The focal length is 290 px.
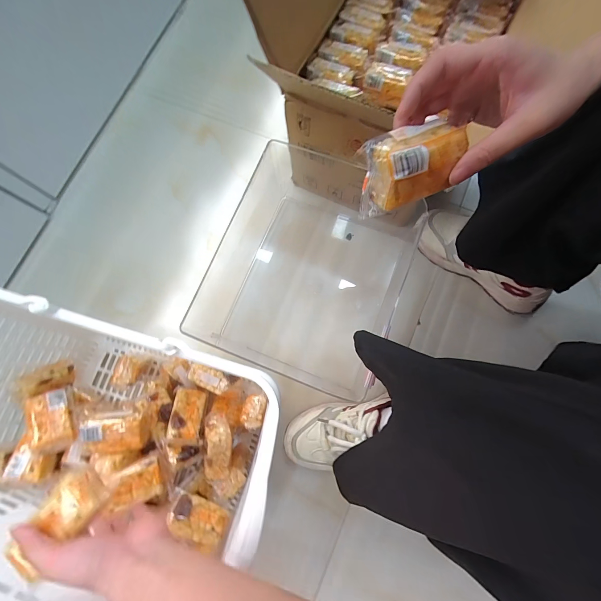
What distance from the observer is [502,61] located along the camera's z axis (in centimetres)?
19.5

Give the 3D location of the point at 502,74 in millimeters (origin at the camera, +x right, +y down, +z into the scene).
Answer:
(139, -156, 199)

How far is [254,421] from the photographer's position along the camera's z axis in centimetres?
42.6

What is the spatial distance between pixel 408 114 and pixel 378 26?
0.381m

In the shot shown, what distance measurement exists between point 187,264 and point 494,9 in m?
0.822

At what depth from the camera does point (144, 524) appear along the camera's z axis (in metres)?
0.263

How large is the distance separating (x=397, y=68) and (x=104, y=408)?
2.343 feet

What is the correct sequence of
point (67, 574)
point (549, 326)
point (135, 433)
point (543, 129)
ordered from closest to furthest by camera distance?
1. point (543, 129)
2. point (67, 574)
3. point (135, 433)
4. point (549, 326)

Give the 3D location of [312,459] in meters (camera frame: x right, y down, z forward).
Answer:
(0.019, 0.245, 0.445)

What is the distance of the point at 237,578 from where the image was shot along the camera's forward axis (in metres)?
0.214

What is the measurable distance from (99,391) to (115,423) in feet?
0.532

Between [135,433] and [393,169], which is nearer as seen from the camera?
[393,169]

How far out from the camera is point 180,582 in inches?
8.49

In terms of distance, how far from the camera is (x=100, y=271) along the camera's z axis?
2.382ft

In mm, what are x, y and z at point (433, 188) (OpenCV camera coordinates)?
(111, -93, 240)

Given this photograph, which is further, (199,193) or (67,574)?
(199,193)

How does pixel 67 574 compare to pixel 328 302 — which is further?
pixel 328 302

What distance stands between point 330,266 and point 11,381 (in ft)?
1.795

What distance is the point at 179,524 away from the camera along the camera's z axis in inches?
14.59

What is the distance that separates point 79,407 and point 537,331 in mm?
799

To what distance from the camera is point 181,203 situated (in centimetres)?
72.8

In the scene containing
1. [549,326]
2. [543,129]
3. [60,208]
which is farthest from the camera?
[60,208]

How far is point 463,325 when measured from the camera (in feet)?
1.785
